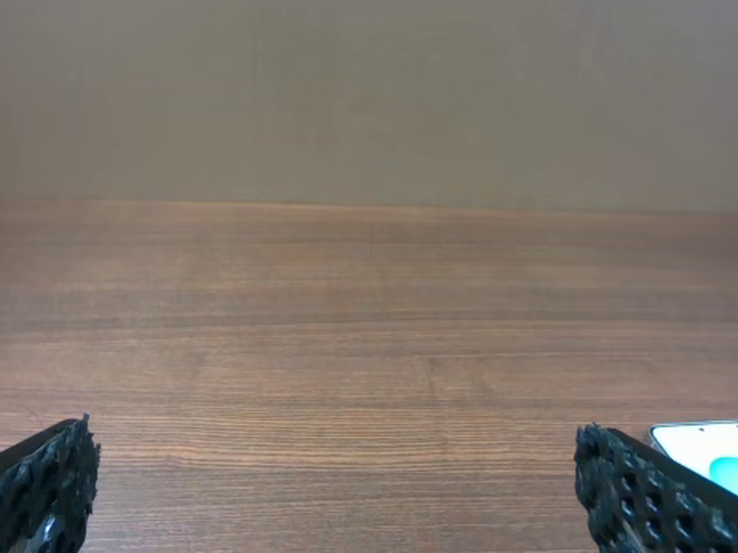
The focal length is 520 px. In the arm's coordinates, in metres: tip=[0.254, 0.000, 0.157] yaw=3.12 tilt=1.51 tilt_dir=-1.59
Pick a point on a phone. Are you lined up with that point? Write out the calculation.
Phone: at (719, 448)
Where the gripper would land, going straight down: below the image
Offset right in the image ≈ 0.234 m
Offset up in the image ≈ 0.151 m
Image right, in the arm's axes = (cos(yaw), sin(yaw)) = (cos(3.12), sin(3.12)) = (-1.000, 0.022)
Image up, in the arm's axes = (-sin(yaw), cos(yaw)) = (-0.022, -1.000)
Move = offset right × image right + offset up × image up = 0.234 × (-1.000, 0.022) + 0.151 × (-0.022, -1.000) = (-0.237, -0.146) m
New position = tip + move = (0.254, 0.000) + (-0.237, -0.146) = (0.017, -0.146) m
Length of the move = √((-0.237)² + (-0.146)²) = 0.278 m
Lined up (within 0.02 m)? 0.278 ≥ 0.02, so no
